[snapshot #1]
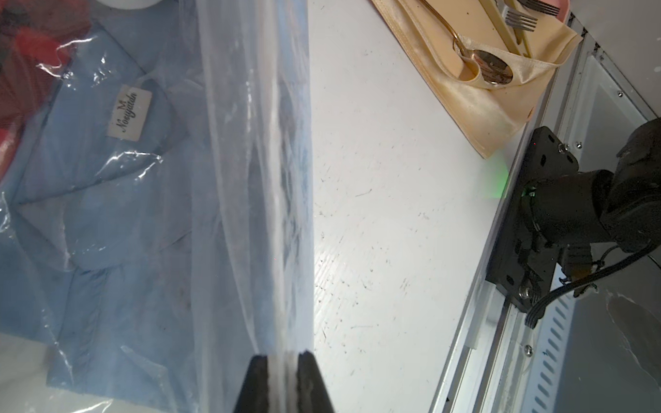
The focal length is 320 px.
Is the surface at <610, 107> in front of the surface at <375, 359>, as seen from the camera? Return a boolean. false
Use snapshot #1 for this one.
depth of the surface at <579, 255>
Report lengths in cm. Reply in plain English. 37.7 cm or so.
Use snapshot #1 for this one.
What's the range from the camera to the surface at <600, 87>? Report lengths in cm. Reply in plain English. Estimated at 52.3 cm.
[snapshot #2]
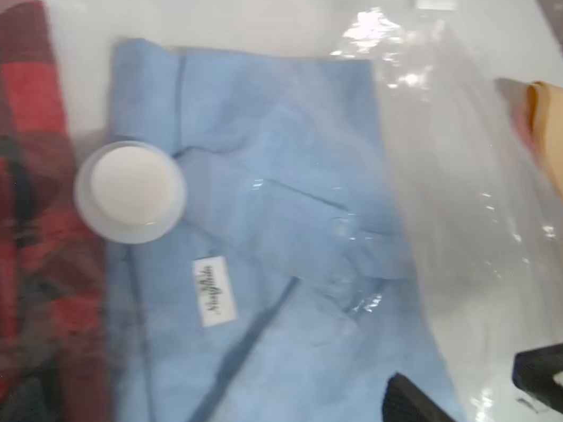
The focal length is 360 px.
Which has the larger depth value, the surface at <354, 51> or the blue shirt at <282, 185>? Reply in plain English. That would be the surface at <354, 51>.
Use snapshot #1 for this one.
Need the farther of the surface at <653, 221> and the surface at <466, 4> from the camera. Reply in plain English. My answer is the surface at <466, 4>.
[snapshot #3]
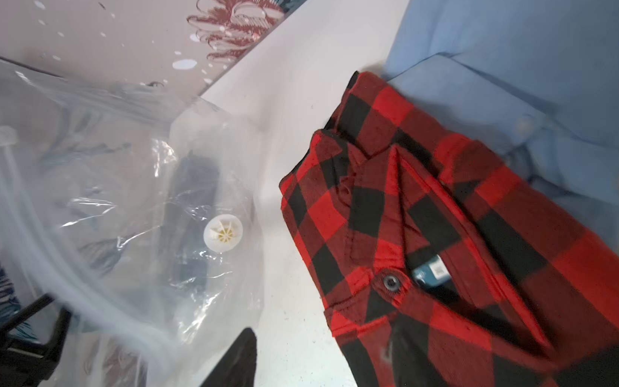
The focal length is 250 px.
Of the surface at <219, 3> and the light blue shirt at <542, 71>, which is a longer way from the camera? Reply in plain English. The surface at <219, 3> is further away.
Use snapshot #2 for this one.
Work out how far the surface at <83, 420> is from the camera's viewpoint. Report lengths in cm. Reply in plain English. I'd say 14.6 cm.
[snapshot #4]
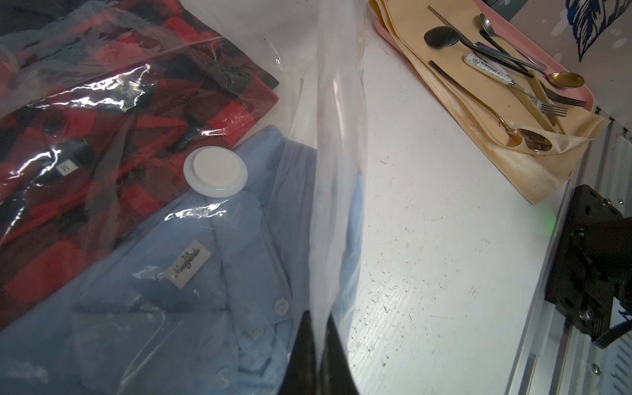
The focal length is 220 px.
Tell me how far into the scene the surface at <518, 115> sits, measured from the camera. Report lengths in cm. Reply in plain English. I'd estimate 36.2 cm.
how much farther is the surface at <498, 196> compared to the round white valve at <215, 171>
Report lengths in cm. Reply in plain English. The surface at <498, 196> is 12.8 cm farther back.
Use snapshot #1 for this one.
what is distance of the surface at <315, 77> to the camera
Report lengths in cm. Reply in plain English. The surface at <315, 77> sits about 27.6 cm away.
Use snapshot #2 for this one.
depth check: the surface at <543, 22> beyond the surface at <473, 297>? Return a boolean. true
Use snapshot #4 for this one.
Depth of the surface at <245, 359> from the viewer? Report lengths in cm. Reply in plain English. It's about 14.4 cm away.
